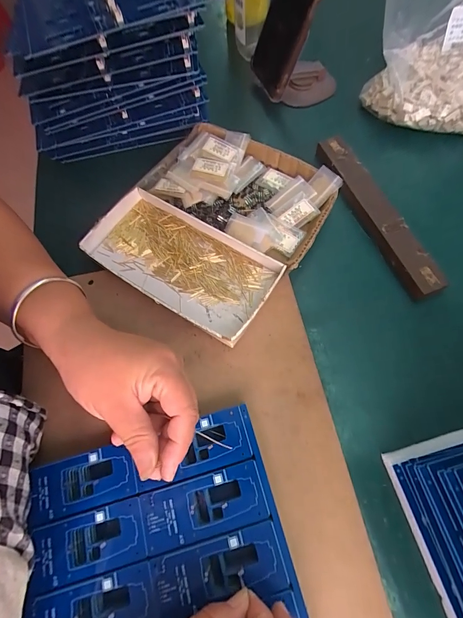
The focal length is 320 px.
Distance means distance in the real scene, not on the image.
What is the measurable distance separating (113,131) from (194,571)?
1.435 feet

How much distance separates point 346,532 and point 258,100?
1.622 feet

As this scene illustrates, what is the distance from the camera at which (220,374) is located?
0.289 m

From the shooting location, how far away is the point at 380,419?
10.67 inches

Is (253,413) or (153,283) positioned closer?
(253,413)

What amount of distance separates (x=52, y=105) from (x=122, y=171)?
10.2 centimetres

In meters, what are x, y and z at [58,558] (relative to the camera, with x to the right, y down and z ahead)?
(-0.123, 0.177, 0.229)

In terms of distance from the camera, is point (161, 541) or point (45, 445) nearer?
point (161, 541)

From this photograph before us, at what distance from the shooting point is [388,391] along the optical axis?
11.01 inches

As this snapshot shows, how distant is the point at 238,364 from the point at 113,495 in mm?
139

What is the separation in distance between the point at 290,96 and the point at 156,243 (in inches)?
11.06

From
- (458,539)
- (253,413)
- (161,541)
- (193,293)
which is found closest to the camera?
(458,539)

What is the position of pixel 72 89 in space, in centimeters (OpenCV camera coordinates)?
(-17.2, -23.7, 35.0)

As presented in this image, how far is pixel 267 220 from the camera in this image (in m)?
0.327

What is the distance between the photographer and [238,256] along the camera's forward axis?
1.081ft

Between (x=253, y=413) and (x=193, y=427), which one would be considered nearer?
(x=193, y=427)

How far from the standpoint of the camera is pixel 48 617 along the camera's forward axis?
0.216 meters

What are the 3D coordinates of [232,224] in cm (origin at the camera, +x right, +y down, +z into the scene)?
(0.1, -8.7, 33.4)

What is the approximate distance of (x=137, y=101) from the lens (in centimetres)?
37.2

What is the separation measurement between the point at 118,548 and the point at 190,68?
17.84 inches

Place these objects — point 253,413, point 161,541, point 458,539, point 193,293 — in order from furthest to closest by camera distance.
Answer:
1. point 193,293
2. point 253,413
3. point 161,541
4. point 458,539

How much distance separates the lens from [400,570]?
23.2 cm

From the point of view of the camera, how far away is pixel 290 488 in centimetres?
25.8
